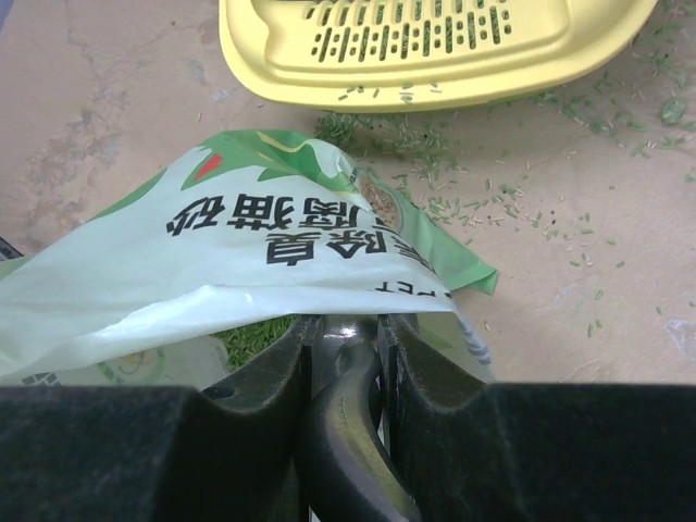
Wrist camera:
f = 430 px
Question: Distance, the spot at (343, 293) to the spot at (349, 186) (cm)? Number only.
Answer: 12.4

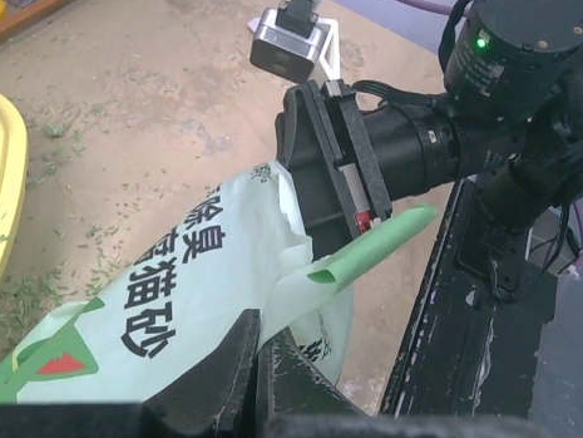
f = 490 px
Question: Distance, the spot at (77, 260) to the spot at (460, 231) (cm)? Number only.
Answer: 37.7

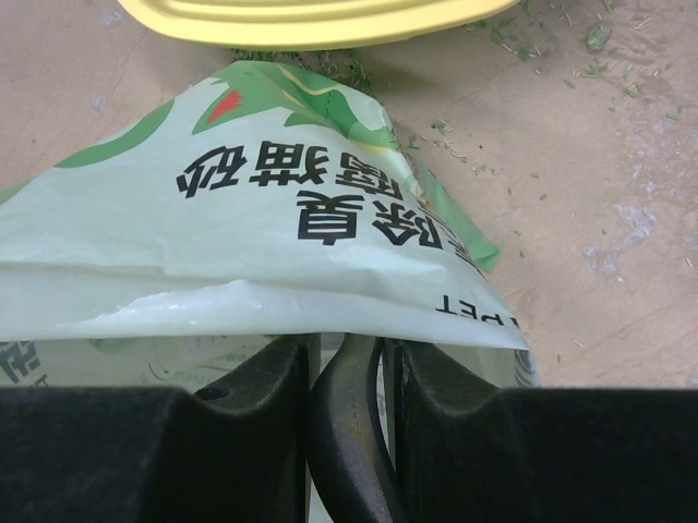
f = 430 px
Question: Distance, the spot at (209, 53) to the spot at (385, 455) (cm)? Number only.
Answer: 34.5

